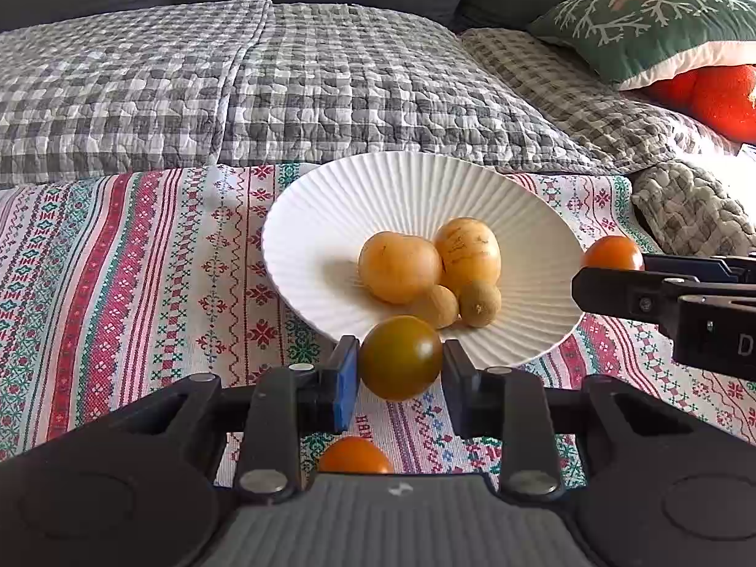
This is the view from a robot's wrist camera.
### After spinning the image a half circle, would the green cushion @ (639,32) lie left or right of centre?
left

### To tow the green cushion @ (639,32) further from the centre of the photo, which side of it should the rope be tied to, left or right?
right

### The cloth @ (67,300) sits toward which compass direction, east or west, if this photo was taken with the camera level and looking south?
east

